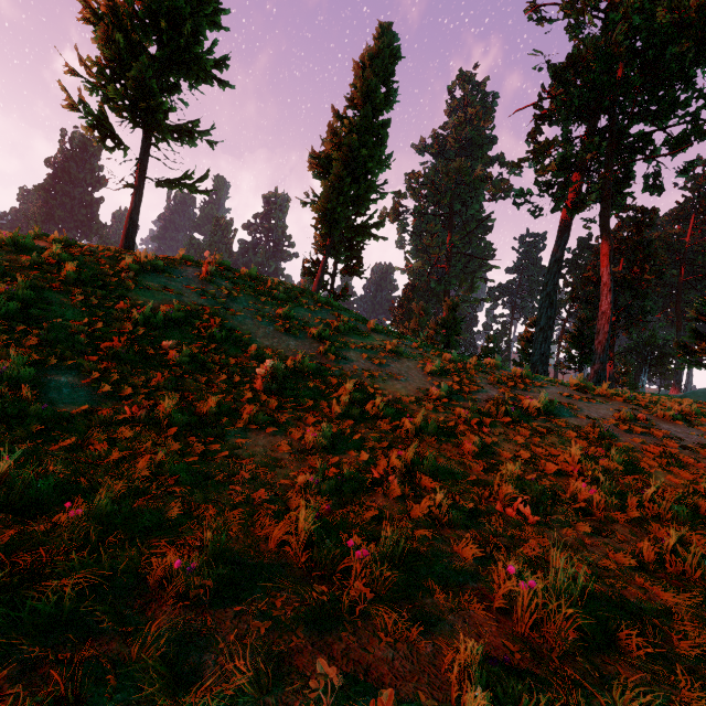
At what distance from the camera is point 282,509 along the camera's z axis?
10.8 feet

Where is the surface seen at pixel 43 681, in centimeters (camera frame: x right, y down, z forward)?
(-116, 123, 133)

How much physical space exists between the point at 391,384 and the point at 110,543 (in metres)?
7.19

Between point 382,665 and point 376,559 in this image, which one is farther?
point 376,559

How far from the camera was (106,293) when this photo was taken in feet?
27.9

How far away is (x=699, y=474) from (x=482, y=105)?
76.5 metres

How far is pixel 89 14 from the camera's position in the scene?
11.6m

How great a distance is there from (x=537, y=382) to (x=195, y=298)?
1083 cm

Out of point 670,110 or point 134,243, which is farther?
point 670,110

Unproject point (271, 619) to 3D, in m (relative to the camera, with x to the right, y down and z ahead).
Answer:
(-0.44, 1.45, 1.92)

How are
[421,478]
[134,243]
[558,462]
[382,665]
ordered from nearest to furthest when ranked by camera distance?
1. [382,665]
2. [421,478]
3. [558,462]
4. [134,243]

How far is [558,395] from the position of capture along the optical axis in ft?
34.1

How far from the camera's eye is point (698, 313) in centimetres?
1549

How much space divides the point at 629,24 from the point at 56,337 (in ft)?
102

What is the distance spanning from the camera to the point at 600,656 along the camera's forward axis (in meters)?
1.99

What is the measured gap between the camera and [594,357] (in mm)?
21188

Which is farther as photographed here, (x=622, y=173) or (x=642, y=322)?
(x=642, y=322)

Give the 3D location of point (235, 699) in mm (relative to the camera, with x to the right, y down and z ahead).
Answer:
(-454, 1340, 1363)

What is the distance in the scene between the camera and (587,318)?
90.6 ft

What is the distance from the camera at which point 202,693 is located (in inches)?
53.8

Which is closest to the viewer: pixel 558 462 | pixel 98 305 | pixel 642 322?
pixel 558 462

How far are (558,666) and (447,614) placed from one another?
0.60m

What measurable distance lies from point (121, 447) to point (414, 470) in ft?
11.6
